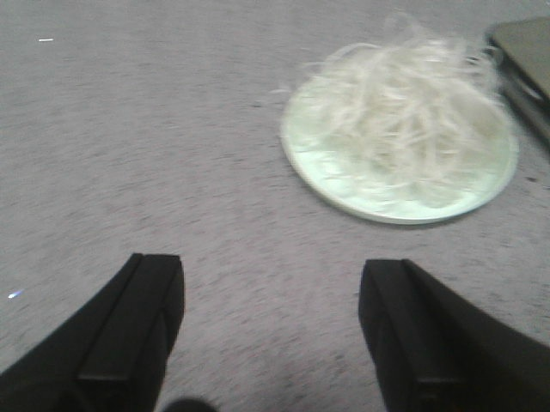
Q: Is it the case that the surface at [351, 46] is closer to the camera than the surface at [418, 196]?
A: no
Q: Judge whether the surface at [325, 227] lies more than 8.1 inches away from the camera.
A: yes
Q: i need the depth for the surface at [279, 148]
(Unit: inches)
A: It's about 14.2 inches away.
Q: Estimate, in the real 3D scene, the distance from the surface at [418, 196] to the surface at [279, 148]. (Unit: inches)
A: I'd say 4.8 inches.
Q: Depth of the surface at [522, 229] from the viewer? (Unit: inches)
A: About 12.0 inches from the camera.
